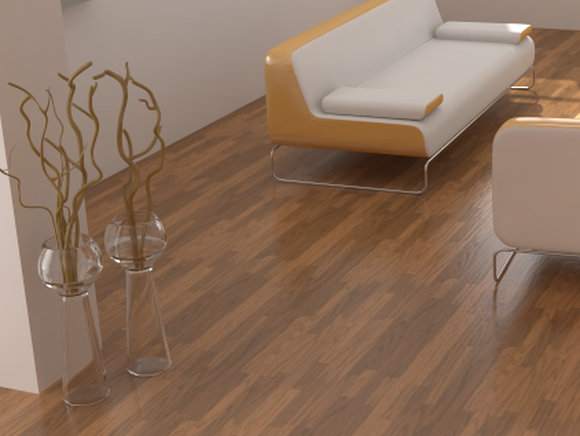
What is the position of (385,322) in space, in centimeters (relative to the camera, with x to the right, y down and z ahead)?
(35, 38, 445)

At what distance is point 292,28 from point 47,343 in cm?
414

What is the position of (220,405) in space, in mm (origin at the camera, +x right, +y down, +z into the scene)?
(-218, 597, 3977)

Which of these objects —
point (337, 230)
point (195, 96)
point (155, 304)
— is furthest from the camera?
point (195, 96)

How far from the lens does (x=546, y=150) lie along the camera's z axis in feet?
14.4

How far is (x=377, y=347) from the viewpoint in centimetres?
427

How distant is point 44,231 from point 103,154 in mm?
2182

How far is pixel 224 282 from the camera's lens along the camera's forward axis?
193 inches

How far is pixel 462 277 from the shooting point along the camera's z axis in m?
4.79

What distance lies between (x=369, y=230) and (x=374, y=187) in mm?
566

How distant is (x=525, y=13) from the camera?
906 centimetres

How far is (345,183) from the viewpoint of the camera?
234 inches

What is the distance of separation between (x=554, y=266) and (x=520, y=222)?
0.39m

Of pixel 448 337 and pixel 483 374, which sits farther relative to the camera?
pixel 448 337

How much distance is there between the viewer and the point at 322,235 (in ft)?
17.4

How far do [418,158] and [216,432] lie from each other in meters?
2.75

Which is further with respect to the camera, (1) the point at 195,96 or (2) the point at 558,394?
(1) the point at 195,96

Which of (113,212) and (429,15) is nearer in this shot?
(113,212)

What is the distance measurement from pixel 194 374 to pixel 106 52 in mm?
2444

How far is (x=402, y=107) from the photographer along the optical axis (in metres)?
5.65

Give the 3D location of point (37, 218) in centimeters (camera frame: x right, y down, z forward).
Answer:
(-81, 0, 403)

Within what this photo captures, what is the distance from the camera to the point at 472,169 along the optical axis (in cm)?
602

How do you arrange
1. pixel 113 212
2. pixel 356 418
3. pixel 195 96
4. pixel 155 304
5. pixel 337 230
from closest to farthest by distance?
pixel 356 418, pixel 155 304, pixel 337 230, pixel 113 212, pixel 195 96
